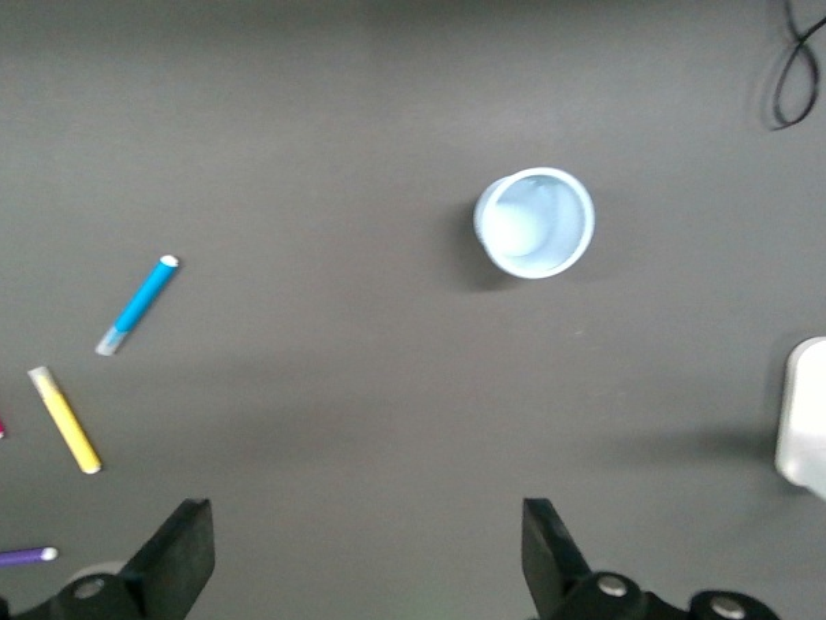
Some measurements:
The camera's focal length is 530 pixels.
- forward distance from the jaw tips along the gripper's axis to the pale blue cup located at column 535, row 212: 38.0 centimetres
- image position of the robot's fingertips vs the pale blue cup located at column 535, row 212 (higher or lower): lower
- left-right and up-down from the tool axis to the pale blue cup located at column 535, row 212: right by 15.7 centimetres, then up by 13.4 centimetres
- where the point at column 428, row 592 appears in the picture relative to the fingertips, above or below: below
